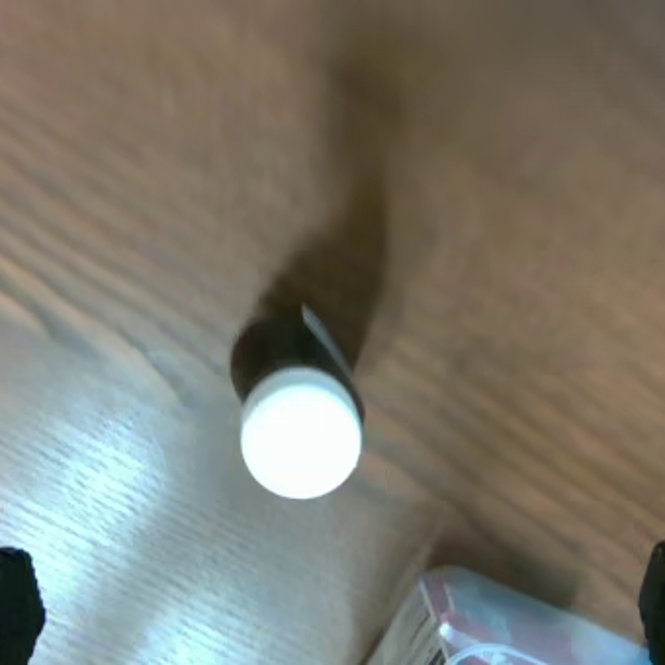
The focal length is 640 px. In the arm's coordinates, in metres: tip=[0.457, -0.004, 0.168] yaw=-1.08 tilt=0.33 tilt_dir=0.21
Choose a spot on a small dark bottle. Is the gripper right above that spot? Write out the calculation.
Small dark bottle: pixel (313, 413)
Spot straight below the gripper: (299, 459)
Offset right in the image ≈ 0.004 m
Offset up in the image ≈ 0.012 m
Image right, in the arm's axes = (cos(yaw), sin(yaw)) = (cos(-1.08), sin(-1.08)) = (0.471, -0.882)
Image up, in the arm's axes = (-sin(yaw), cos(yaw)) = (0.882, 0.471)
Move = offset right × image right + offset up × image up = 0.004 × (0.471, -0.882) + 0.012 × (0.882, 0.471) = (0.012, 0.002) m
New position = tip + move = (0.457, -0.004) + (0.012, 0.002) = (0.469, -0.002) m
Length of the move = √(0.012² + 0.002²) = 0.012 m
Lined up (within 0.02 m)? 0.012 < 0.02, so yes
